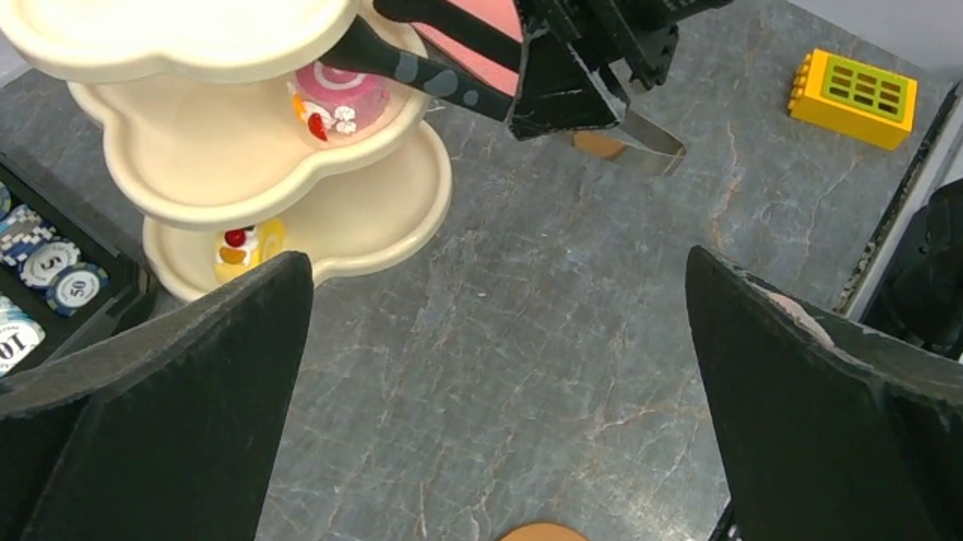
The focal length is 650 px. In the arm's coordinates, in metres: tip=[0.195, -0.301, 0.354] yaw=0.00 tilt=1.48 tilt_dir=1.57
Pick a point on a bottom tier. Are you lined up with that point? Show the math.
Bottom tier: pixel (368, 215)
Going straight down, the gripper lands at: (488, 497)
Offset right in the image ≈ -0.101 m
Offset up in the image ≈ 0.209 m
Image right, in the arm's axes = (cos(yaw), sin(yaw)) = (cos(0.00), sin(0.00)) = (1.000, 0.000)
Image up, in the arm's axes = (-sin(yaw), cos(yaw)) = (0.000, 1.000)
Move = offset right × image right + offset up × image up = -0.101 × (1.000, 0.000) + 0.209 × (0.000, 1.000) = (-0.101, 0.209) m
Target = tip + move = (0.195, -0.301) + (-0.101, 0.209) = (0.094, -0.092) m
Length of the move = √((-0.101)² + 0.209²) = 0.232 m
Lined up (within 0.02 m)? 0.232 ≥ 0.02, so no
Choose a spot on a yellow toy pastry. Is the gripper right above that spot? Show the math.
Yellow toy pastry: pixel (248, 245)
Going straight down, the gripper lands at: (488, 497)
Offset right in the image ≈ -0.174 m
Offset up in the image ≈ 0.155 m
Image right, in the arm's axes = (cos(yaw), sin(yaw)) = (cos(0.00), sin(0.00)) = (1.000, 0.000)
Image up, in the arm's axes = (-sin(yaw), cos(yaw)) = (0.000, 1.000)
Move = offset right × image right + offset up × image up = -0.174 × (1.000, 0.000) + 0.155 × (0.000, 1.000) = (-0.174, 0.155) m
Target = tip + move = (0.195, -0.301) + (-0.174, 0.155) = (0.021, -0.146) m
Length of the move = √((-0.174)² + 0.155²) = 0.233 m
Lined up (within 0.02 m)? 0.233 ≥ 0.02, so no
